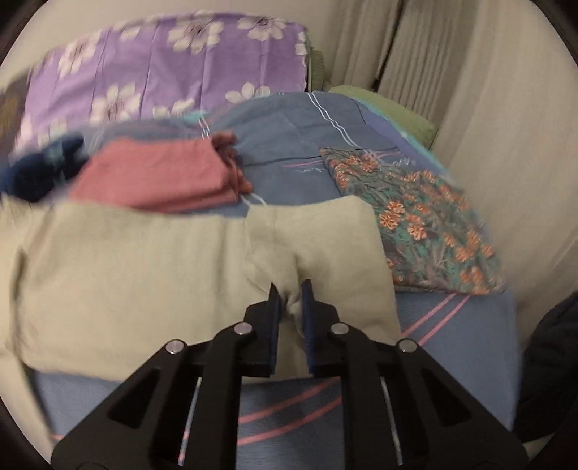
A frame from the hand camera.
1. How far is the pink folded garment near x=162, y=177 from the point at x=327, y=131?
I'd say 39.6 cm.
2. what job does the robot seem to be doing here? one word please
folding
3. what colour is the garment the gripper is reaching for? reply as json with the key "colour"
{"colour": "cream"}
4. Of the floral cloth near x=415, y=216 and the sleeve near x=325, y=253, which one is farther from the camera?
The floral cloth lies farther out.
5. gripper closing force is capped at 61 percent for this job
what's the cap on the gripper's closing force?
61 percent
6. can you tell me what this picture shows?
a black gripper is at a pale garment spread out on a striped bed, with other cloths lying around it and curtains in the background.
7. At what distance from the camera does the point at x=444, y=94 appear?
Maybe 56.9 cm.
